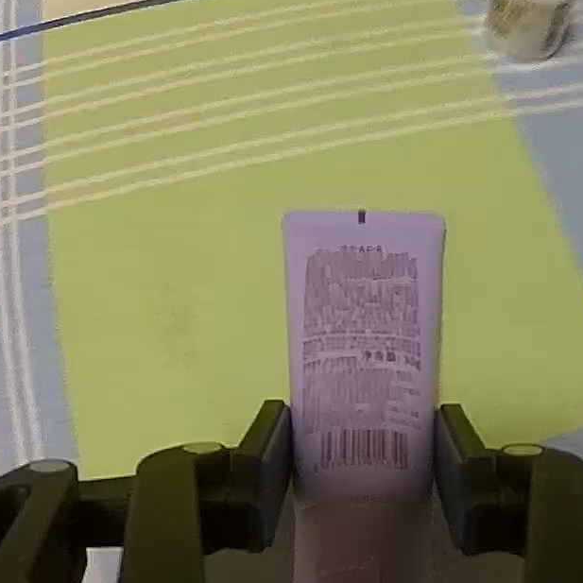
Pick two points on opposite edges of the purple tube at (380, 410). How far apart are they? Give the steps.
Real span: about 2.6 cm
Opposite edges: (293, 410), (433, 410)
Span in the image = 433 - 293 = 140 px
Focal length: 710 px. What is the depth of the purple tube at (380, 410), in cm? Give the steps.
Distance from the camera = focal length * real span / span in the image = 710 * 2.6 / 140 = 13.2 cm
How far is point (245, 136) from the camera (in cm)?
20.8
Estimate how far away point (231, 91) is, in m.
0.21
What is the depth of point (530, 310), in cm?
19.0
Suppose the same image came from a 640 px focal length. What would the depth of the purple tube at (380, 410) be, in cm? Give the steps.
Distance from the camera = focal length * real span / span in the image = 640 * 2.6 / 140 = 11.9 cm
